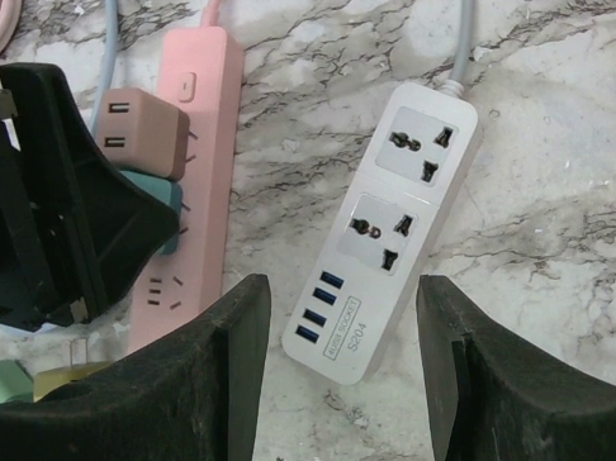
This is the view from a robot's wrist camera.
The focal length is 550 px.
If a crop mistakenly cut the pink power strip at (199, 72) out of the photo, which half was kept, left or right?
right
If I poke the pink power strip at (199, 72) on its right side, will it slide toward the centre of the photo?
no
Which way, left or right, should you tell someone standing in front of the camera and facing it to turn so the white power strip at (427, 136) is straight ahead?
left
